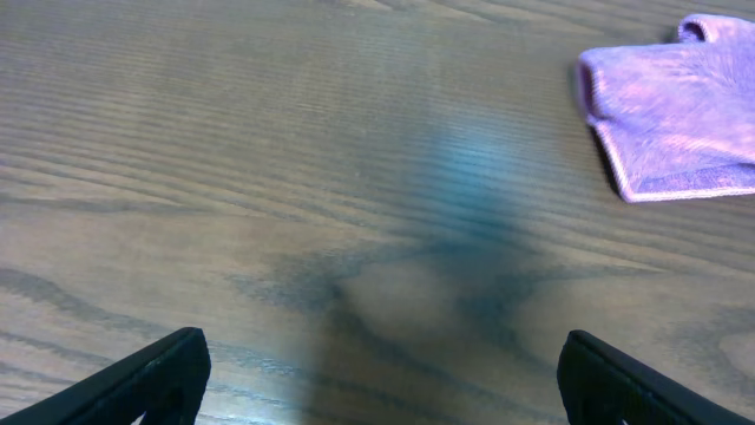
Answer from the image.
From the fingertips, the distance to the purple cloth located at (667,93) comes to 9.1in.
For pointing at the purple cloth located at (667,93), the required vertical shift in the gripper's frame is up.
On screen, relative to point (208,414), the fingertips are higher.
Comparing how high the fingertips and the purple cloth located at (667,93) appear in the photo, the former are lower.
